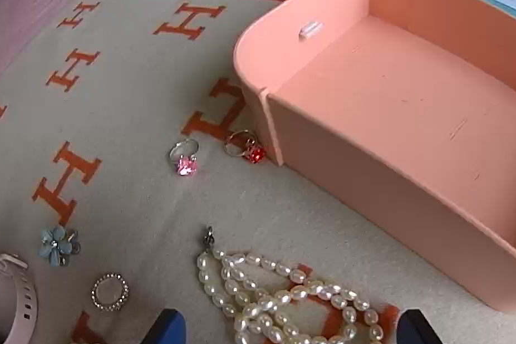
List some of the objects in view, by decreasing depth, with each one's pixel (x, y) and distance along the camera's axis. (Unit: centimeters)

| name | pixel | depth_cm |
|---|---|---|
| red gemstone ring | [245, 144] | 16.3 |
| pink gemstone ring | [182, 155] | 16.3 |
| blue flower ring | [58, 243] | 14.2 |

